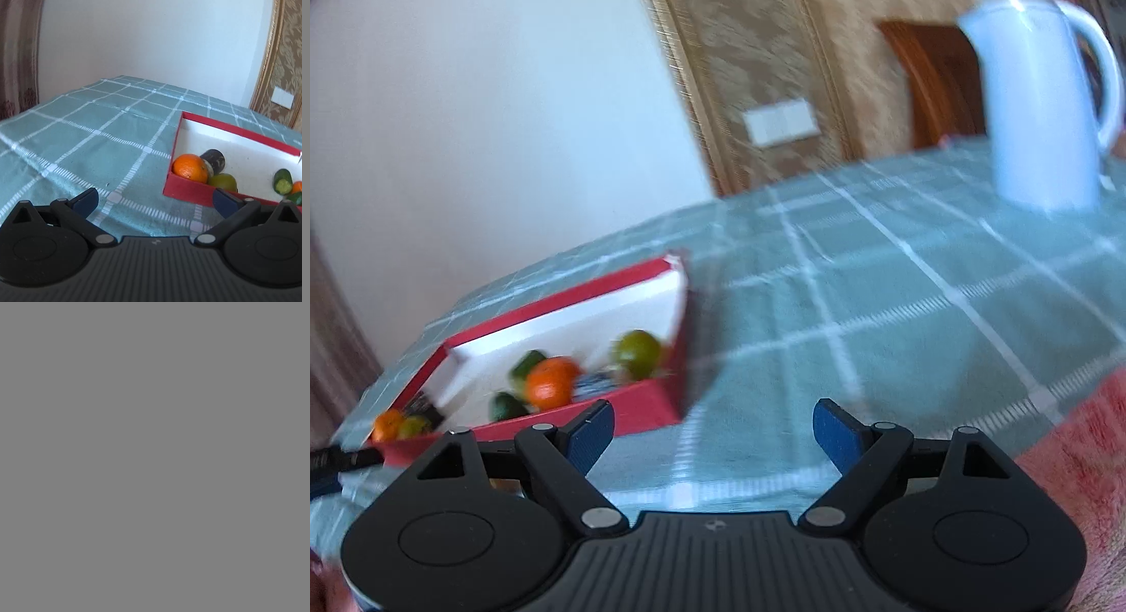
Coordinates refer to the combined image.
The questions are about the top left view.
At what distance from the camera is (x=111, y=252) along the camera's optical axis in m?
0.05

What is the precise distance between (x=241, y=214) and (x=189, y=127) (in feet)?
0.85

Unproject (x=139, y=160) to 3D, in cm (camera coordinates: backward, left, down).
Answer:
(-23.4, 1.6, 1.2)

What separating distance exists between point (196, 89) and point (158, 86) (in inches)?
12.44

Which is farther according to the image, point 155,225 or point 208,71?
point 208,71

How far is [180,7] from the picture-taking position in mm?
611

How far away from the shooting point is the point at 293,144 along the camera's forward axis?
40.8 cm

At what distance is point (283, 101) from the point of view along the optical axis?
2.425ft

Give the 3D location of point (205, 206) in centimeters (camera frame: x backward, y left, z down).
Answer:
(-18.1, -6.1, 6.3)

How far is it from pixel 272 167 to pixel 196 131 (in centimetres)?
16.8

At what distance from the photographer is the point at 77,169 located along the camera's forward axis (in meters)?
0.20

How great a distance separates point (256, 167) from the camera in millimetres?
260

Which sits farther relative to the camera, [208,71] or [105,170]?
[208,71]

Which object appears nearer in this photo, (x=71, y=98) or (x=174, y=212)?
(x=174, y=212)

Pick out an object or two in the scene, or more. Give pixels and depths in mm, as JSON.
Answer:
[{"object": "red box", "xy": [191, 192], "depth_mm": 172}]

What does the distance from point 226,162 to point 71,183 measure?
22.4 centimetres

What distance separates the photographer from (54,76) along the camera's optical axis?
2.630ft

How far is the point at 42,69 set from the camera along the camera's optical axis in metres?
0.77
